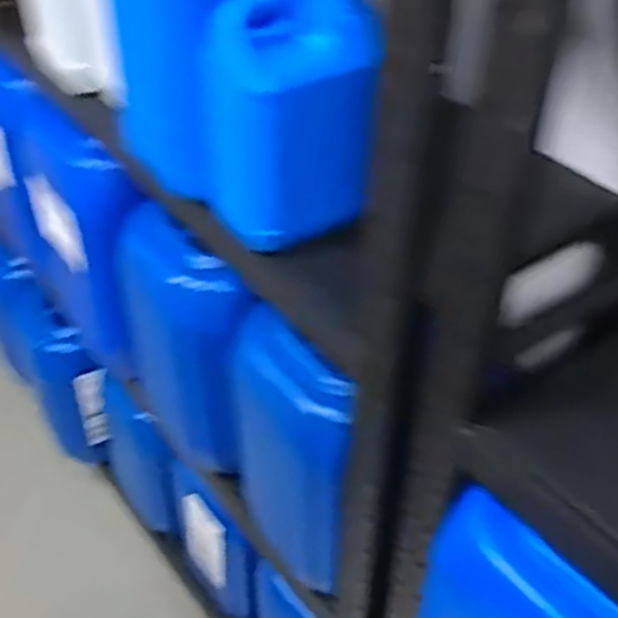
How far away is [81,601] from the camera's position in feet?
6.248

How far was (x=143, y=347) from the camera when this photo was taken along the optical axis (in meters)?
1.218

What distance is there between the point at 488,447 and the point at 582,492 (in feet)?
0.264

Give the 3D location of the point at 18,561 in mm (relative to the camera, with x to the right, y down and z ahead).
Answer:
(-700, 611, 1995)

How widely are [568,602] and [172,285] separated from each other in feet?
2.012

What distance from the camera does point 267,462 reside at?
3.444 ft

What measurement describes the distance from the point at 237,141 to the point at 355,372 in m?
0.237

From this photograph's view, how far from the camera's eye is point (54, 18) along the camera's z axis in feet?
3.522

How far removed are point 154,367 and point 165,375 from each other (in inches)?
1.23

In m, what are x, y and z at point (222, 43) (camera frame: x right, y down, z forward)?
(-0.073, -0.223, 0.729)

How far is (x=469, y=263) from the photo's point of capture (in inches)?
23.58

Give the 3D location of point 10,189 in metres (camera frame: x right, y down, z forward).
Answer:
(-0.505, -0.199, 1.454)

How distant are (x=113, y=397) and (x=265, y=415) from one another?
0.801 metres

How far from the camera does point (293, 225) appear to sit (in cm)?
79.7

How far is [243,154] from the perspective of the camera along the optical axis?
77.8 centimetres

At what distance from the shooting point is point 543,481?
642 millimetres

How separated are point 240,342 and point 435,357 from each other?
1.147 ft

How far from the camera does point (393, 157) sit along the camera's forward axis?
2.021 ft
